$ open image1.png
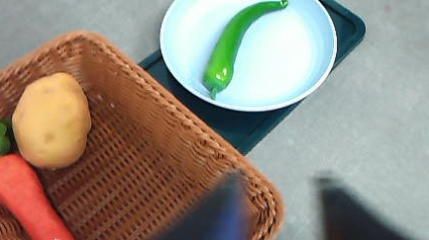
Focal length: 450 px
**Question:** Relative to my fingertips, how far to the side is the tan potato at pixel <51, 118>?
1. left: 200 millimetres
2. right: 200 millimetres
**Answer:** 1. left: 200 millimetres

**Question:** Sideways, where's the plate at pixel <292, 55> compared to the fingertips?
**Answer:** Right: 15 millimetres.

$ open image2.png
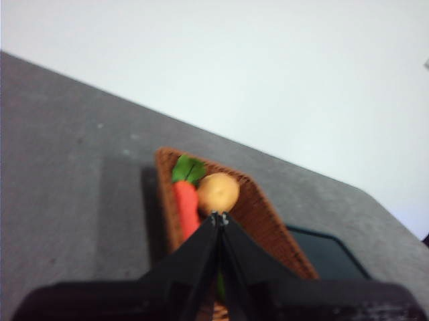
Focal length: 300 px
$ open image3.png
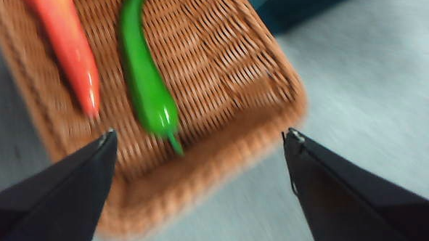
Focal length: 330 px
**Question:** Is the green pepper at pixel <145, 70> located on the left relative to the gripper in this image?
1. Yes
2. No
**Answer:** 1. Yes

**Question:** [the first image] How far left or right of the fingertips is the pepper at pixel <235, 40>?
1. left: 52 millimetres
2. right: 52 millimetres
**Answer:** 1. left: 52 millimetres

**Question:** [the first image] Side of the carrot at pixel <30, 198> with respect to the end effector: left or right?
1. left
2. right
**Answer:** 1. left

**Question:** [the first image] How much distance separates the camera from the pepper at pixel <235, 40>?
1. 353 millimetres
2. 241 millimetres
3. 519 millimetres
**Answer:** 3. 519 millimetres

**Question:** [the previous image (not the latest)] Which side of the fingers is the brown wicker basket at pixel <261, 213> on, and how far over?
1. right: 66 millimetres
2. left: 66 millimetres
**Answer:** 1. right: 66 millimetres

